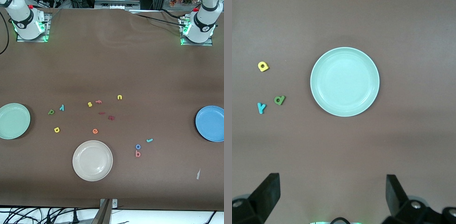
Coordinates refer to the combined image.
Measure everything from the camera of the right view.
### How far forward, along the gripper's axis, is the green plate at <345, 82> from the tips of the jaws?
15.3in forward.

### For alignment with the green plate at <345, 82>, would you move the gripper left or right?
My answer: right.

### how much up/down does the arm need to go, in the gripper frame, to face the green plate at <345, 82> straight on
4.2in up in the tool frame.

